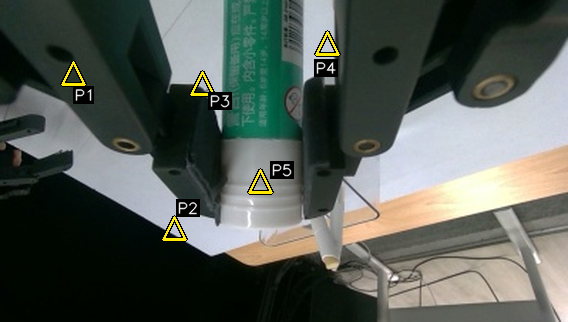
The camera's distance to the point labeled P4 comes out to 247 millimeters.
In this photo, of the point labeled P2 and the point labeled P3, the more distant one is the point labeled P2.
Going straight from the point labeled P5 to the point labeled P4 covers 188 millimeters.
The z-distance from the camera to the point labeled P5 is 94 millimeters.
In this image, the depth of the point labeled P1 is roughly 56 millimeters.
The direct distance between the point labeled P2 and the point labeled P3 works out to 356 millimeters.
